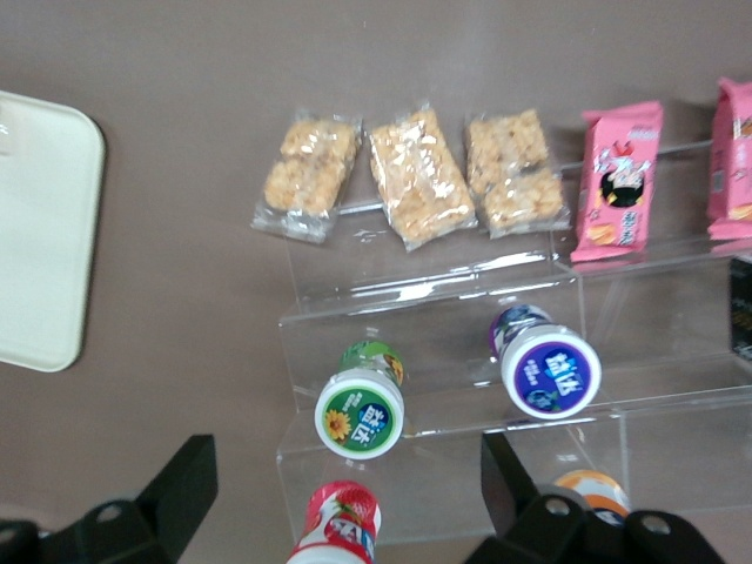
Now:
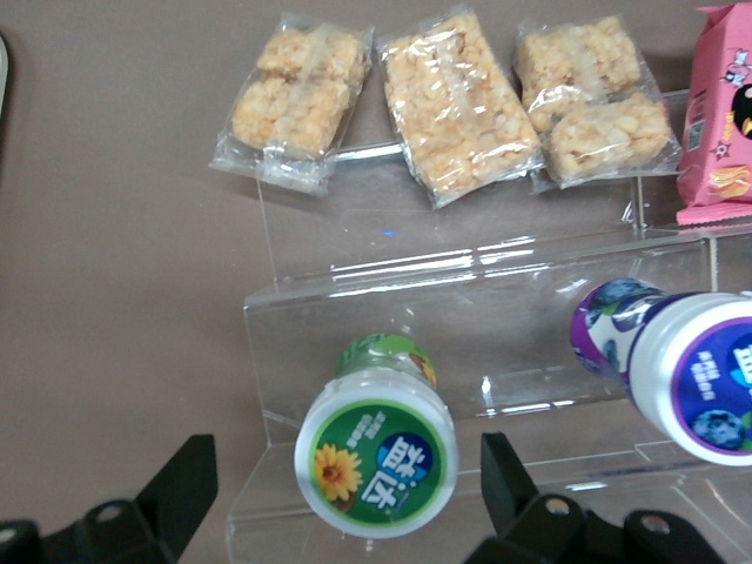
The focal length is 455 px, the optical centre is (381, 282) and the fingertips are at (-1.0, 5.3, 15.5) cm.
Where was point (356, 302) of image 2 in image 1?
[352, 319]
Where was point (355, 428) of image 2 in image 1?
[346, 401]
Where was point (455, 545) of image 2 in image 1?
[409, 465]
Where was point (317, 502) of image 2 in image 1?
[328, 440]
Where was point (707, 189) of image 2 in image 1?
[586, 240]
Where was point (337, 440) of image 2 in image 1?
[337, 407]
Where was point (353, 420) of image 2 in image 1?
[345, 397]
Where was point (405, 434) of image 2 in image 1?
[373, 404]
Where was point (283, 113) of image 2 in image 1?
[300, 188]
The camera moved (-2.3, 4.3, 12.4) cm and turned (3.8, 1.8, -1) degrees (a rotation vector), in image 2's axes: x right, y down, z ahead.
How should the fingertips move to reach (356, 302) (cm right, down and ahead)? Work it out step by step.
Match in image 1: (352, 319)
Lens distortion: small
With the camera's turn undone = (352, 319) rotated by (-3.8, -1.8, 1) degrees = (336, 349)
Disparity in y = 349 − 302 = 47 px
Pixels from centre = 349 − 282 = 67 px
Depth = (focal length × move down − pixels from centre × move ahead) ÷ disparity = (455 × 4.3 − 67 × 12.4) ÷ 47 = (1956.5 − 830.8) ÷ 47 = 1125.7 ÷ 47 = 24.0 cm
Right of the camera = (x − centre x) × depth ÷ focal length = (356 − 381) × 24.0 ÷ 455 = -1.3 cm
Down from the camera = (y − centre y) × depth ÷ focal length = (302 − 282) × 24.0 ÷ 455 = 1.1 cm
Offset = (right, down, depth) − fingertips = (-1.3, 1.1, 24.0) − (-1.0, 5.3, 15.5) = (-0.3, -4.2, 8.5) cm
Is that point where the fingertips would close? no
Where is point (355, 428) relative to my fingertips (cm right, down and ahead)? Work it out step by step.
Match in image 1: (346, 401)
Lens distortion: small
With the camera's turn undone = (346, 401) rotated by (-3.8, -1.8, 1) degrees = (328, 434)
Disparity in x = 328 − 355 = -27 px
Pixels from centre = 328 − 381 = -53 px
Depth = (focal length × move right − pixels from centre × move ahead) ÷ disparity = (455 × (-2.3) − (-53) × 12.4) ÷ (-27) = (-1046.5 − (-657.2)) ÷ (-27) = -389.3 ÷ (-27) = 14.4 cm
Right of the camera = (x − centre x) × depth ÷ focal length = (355 − 381) × 14.4 ÷ 455 = -0.8 cm
Down from the camera = (y − centre y) × depth ÷ focal length = (428 − 282) × 14.4 ÷ 455 = 4.6 cm
Offset = (right, down, depth) − fingertips = (-0.8, 4.6, 14.4) − (-1.0, 5.3, 15.5) = (0.2, -0.7, -1.1) cm
Is that point where the fingertips would close? yes
